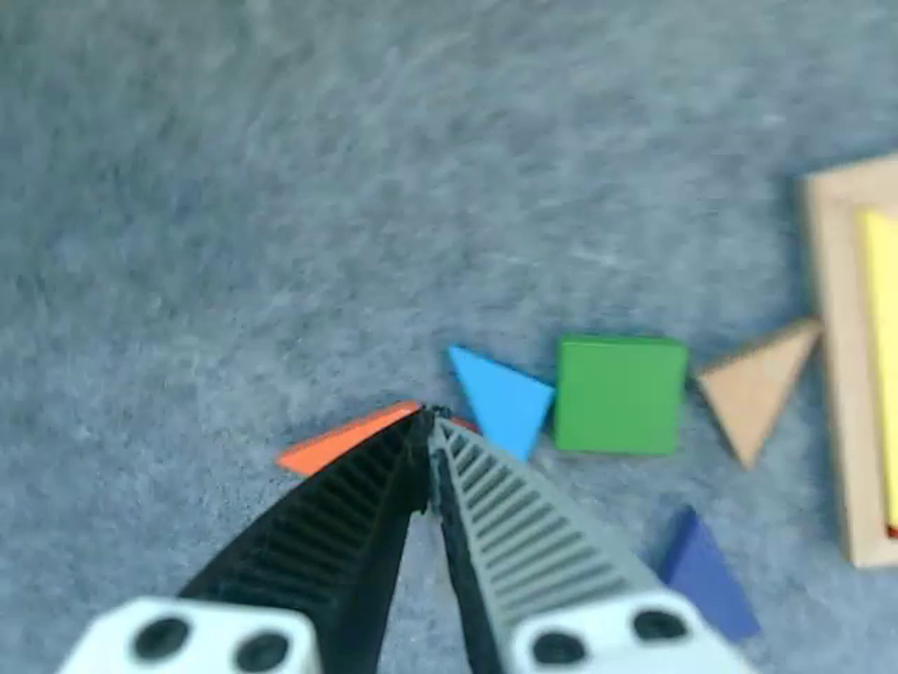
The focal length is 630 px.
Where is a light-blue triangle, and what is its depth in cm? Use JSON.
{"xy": [510, 403], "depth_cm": 18.5}
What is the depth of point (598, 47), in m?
0.166
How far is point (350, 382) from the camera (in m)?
0.200
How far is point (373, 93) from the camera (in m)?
0.175
